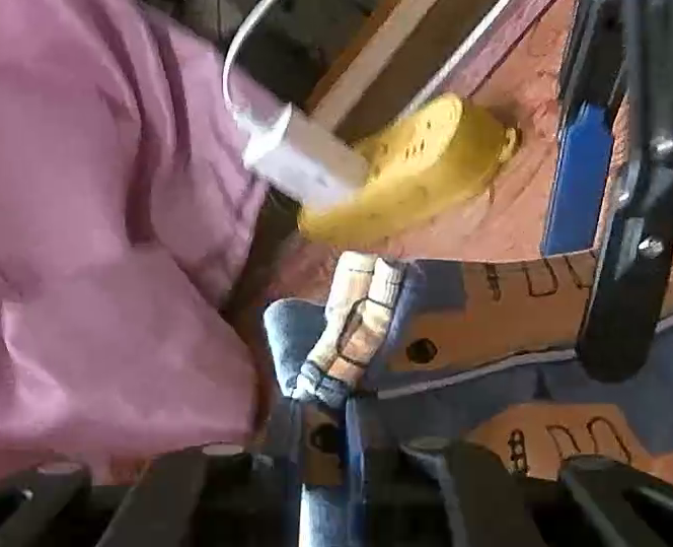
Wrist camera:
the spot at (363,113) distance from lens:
0.525 m
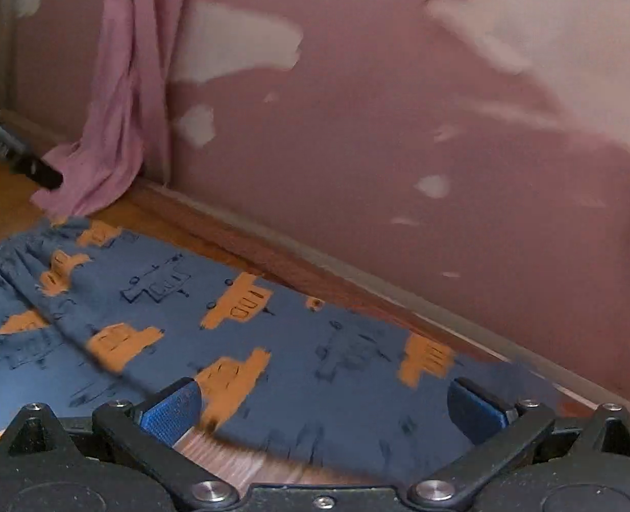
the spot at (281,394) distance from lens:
0.253 m
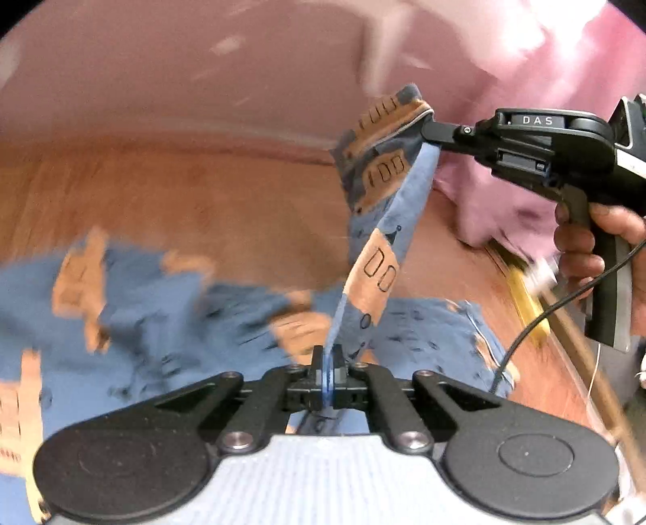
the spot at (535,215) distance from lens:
0.601 m
